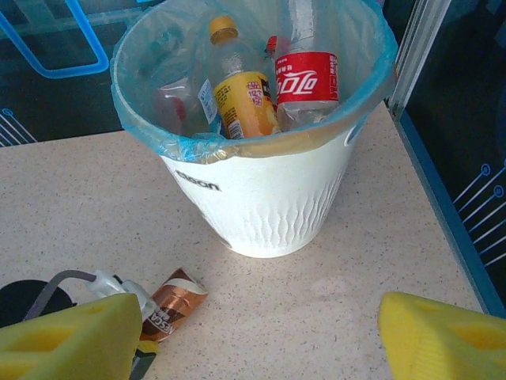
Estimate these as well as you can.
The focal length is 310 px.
**I want to touch the red-label bottle at pixel (307,80). How should I move, in my own frame? Answer in a sentence.**
Your fingertips get to the red-label bottle at pixel (307,80) if you move the hand 1.9 inches right, 1.5 inches up and 9.6 inches forward.

**Looking through the wrist camera, do I go up or down to face the orange bottle at pixel (241,100) head-on? Answer in a sentence.**
Pointing the TCP at the orange bottle at pixel (241,100) means moving it in the image up.

**Give me the in-plane correction for aiming the gripper at the pale blue liner at pixel (142,119). Answer in a sentence.**
Depth aside, aligning with the pale blue liner at pixel (142,119) needs a move of 3.7 inches left and 0.6 inches up.

**The gripper needs to line up with the orange bottle at pixel (241,100); what side-to-side move does that take? Answer in a sentence.**
Seen from the wrist camera, the orange bottle at pixel (241,100) is offset from the fingertips by 0.6 inches left.

**How much reach is still needed along the approach axis to get level with the pale blue liner at pixel (142,119)? Answer in a sentence.**
The along-axis distance from the fingertips to the pale blue liner at pixel (142,119) works out to 7.2 inches.

**How far in the gripper's pointing direction does the orange bottle at pixel (241,100) lie beyond the fingertips? Answer in a sentence.**
The gripper's remaining advance to be level with the orange bottle at pixel (241,100) is 9.9 inches.

